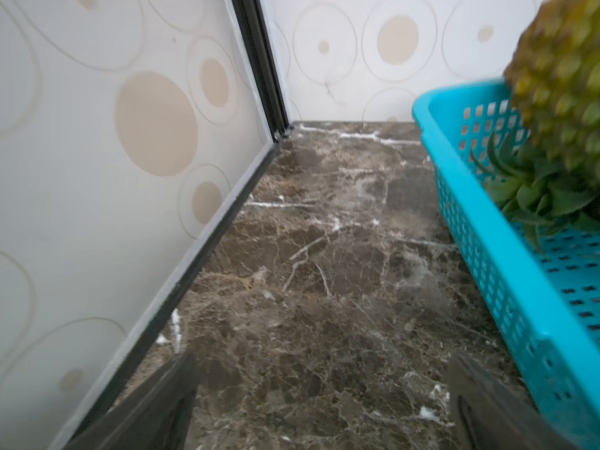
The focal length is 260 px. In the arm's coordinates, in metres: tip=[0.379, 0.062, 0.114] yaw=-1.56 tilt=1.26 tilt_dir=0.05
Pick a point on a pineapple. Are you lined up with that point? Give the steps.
Pineapple: at (596, 75)
Spot straight below the gripper: (340, 424)
Offset right in the image ≈ 0.154 m
Offset up in the image ≈ 0.114 m
Image right, in the arm's axes = (cos(yaw), sin(yaw)) = (cos(-1.56), sin(-1.56)) = (0.011, -1.000)
Image up, in the arm's axes = (-sin(yaw), cos(yaw)) = (1.000, 0.011)
Move = offset right × image right + offset up × image up = 0.154 × (0.011, -1.000) + 0.114 × (1.000, 0.011) = (0.116, -0.153) m
Goal = tip + move = (0.379, 0.062) + (0.116, -0.153) = (0.495, -0.091) m
Distance to move = √(0.116² + (-0.153)²) = 0.192 m
Lined up (within 0.02 m)? 0.192 ≥ 0.02, so no
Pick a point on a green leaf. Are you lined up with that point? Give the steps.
Green leaf: at (568, 201)
Spot straight below the gripper: (340, 424)
Offset right in the image ≈ 0.174 m
Offset up in the image ≈ 0.105 m
Image right, in the arm's axes = (cos(yaw), sin(yaw)) = (cos(-1.56), sin(-1.56)) = (0.011, -1.000)
Image up, in the arm's axes = (-sin(yaw), cos(yaw)) = (1.000, 0.011)
Move = offset right × image right + offset up × image up = 0.174 × (0.011, -1.000) + 0.105 × (1.000, 0.011) = (0.107, -0.173) m
Goal = tip + move = (0.379, 0.062) + (0.107, -0.173) = (0.486, -0.111) m
Distance to move = √(0.107² + (-0.173)²) = 0.203 m
Lined up (within 0.02 m)? 0.203 ≥ 0.02, so no
